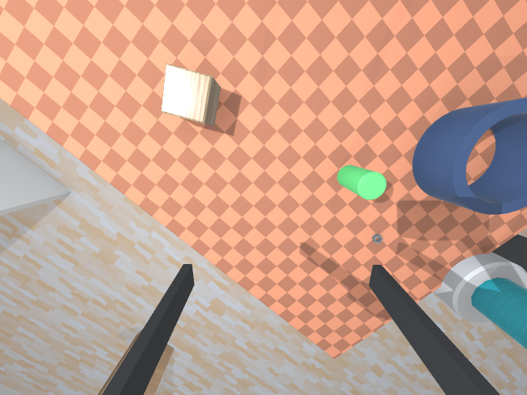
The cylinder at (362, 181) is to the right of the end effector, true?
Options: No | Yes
Yes
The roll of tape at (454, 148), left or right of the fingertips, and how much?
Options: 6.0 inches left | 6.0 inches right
6.0 inches right
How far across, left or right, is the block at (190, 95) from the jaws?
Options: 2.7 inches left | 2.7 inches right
2.7 inches left
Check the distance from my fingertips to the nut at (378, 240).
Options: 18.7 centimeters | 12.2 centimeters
18.7 centimeters
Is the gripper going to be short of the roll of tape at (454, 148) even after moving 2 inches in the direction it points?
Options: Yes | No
Yes
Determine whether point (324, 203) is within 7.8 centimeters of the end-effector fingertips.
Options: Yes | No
No
